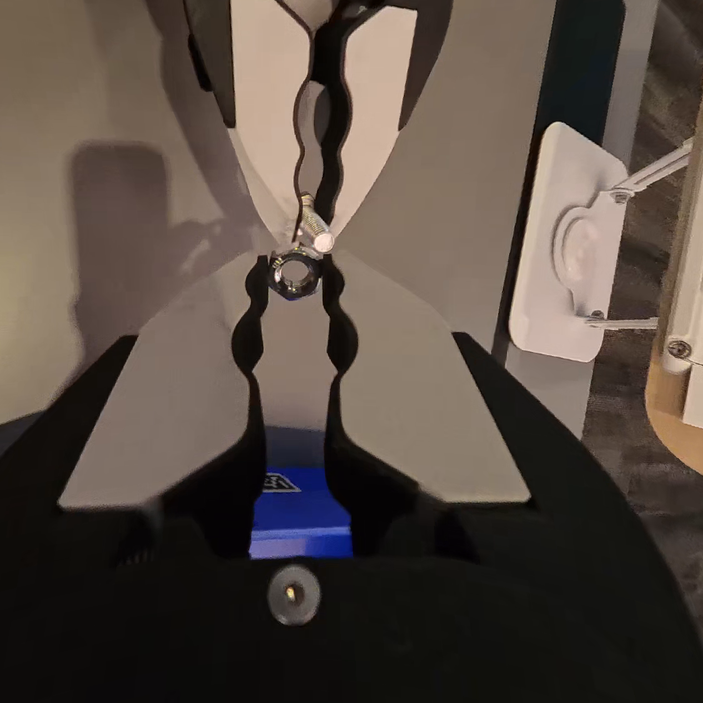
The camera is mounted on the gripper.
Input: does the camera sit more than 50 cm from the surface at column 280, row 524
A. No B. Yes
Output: A
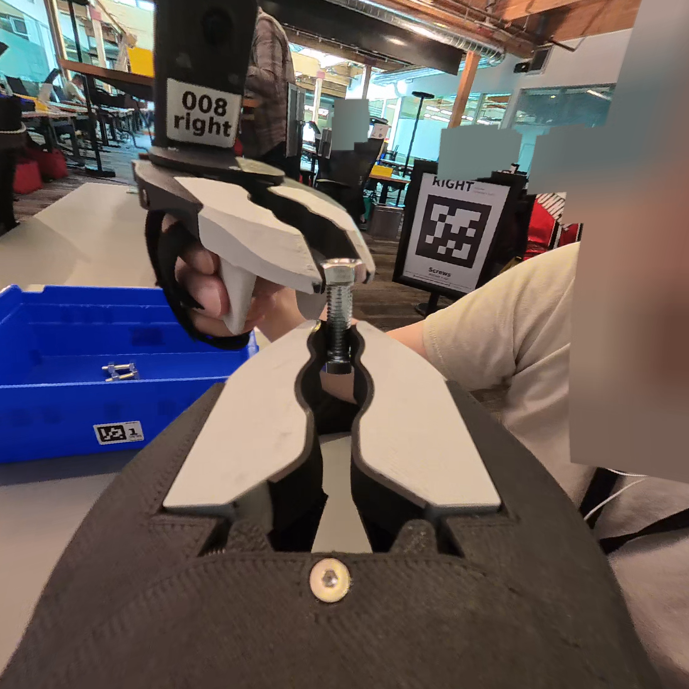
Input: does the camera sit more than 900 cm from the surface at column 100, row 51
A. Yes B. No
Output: B
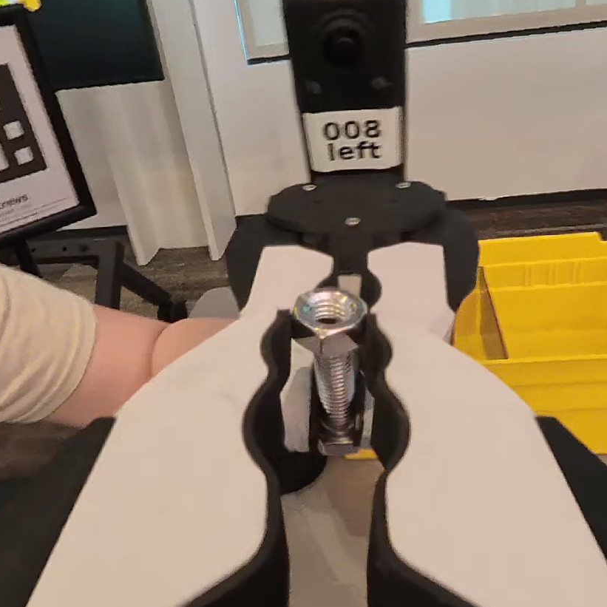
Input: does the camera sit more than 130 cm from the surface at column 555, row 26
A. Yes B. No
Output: A
